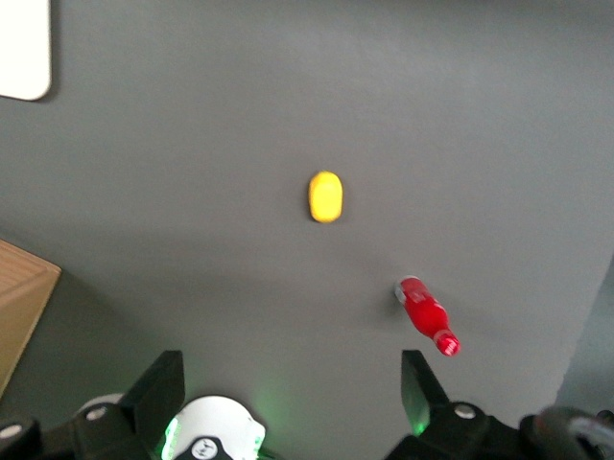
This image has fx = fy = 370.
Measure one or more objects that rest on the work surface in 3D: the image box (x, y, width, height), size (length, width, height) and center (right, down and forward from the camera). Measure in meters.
red bottle: [395, 276, 65, 80], [0.042, 0.042, 0.185], [0.176, 0.119, 0.567] m
yellow oval object: [309, 171, 33, 52], [0.078, 0.049, 0.042], [0.029, -0.054, 0.585] m

